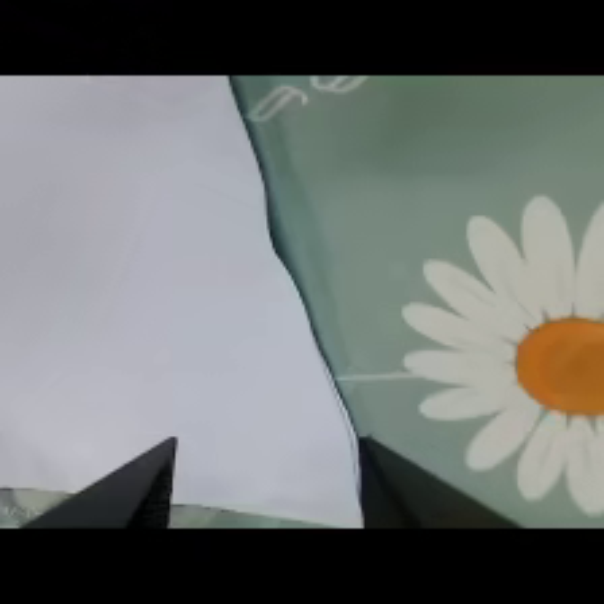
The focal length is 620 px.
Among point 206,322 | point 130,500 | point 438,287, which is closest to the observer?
point 130,500

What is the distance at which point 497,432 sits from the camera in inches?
9.12

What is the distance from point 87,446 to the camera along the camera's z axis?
40.5 centimetres

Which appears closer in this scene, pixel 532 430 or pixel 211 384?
pixel 532 430

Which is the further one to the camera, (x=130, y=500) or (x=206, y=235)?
(x=206, y=235)

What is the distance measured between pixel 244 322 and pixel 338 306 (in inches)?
2.06

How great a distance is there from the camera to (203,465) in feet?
1.155

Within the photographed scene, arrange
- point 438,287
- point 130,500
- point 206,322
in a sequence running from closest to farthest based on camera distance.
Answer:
point 130,500
point 438,287
point 206,322

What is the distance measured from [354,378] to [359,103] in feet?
0.357

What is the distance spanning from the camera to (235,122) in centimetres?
23.9

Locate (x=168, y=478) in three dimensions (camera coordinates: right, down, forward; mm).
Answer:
(-27, 41, 179)

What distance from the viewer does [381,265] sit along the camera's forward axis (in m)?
0.228

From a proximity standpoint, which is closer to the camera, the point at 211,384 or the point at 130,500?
the point at 130,500

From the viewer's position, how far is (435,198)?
0.206 metres

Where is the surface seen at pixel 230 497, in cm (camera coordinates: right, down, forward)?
(-1.8, 9.2, 35.2)

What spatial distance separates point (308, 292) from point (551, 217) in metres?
0.096

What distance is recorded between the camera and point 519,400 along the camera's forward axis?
220 mm

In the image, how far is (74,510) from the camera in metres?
0.137

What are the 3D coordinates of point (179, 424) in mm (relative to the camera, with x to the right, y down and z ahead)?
(-46, 49, 347)

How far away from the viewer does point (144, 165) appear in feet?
0.903

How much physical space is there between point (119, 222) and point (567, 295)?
0.200 metres

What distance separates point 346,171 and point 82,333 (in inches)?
7.81

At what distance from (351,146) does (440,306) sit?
6.4 centimetres
